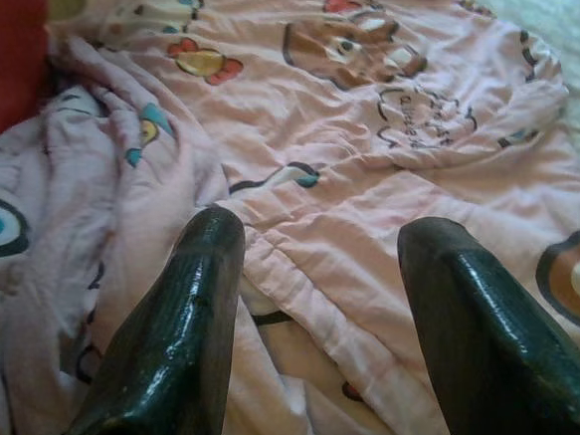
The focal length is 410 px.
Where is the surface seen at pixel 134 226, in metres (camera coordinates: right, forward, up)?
(-0.115, 0.298, -0.007)

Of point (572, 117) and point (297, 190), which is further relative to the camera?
point (572, 117)

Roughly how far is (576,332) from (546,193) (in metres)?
0.146

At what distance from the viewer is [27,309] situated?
0.874 feet

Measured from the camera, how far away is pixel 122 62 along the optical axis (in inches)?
23.14

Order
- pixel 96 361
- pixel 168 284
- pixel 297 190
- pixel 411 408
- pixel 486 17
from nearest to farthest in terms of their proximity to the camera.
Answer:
pixel 168 284, pixel 96 361, pixel 411 408, pixel 297 190, pixel 486 17

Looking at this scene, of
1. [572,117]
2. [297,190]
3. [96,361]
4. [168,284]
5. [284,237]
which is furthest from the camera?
[572,117]

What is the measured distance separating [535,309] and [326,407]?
0.915 feet

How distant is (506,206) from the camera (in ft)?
1.338

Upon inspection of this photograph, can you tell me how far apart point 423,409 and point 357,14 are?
2.009ft

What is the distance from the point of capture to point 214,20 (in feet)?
2.169

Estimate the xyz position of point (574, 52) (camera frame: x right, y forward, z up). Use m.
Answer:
(0.464, 0.646, 0.270)

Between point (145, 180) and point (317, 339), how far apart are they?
0.633ft

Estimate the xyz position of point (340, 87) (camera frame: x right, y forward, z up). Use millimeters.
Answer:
(70, 558, 182)

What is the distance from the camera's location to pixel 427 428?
0.320 meters

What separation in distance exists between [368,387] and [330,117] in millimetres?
328

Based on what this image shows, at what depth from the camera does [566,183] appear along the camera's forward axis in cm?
42.4

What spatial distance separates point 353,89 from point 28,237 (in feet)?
1.402

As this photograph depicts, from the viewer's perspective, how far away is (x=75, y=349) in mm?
264

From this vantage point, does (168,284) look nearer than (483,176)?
Yes

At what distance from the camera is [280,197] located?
0.403 metres

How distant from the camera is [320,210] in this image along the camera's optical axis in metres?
0.398

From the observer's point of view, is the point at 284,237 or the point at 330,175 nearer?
the point at 284,237
